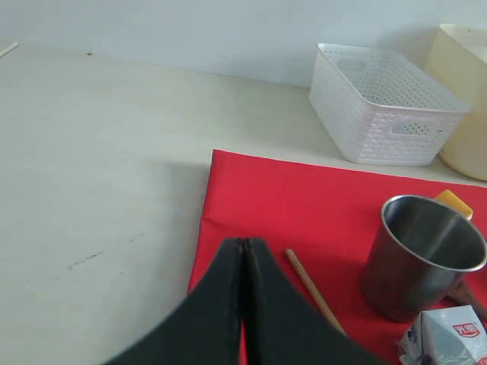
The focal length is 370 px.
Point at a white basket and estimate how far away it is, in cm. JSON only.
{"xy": [383, 110], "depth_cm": 43.7}
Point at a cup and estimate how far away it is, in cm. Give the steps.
Position in the image: (427, 246)
Opposite edges: (361, 290), (459, 214)
Size in the image = sqrt((459 - 361)^2 + (290 - 214)^2) = 124 px
True size ≈ 10.0 cm
Depth = focal length * true size / size in the image = 370 * 10.0 / 124 = 29.8 cm
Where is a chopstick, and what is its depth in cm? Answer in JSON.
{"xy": [300, 270], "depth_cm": 32.6}
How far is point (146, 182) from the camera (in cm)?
40.2
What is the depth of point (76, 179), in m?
0.392
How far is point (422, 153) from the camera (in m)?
0.494
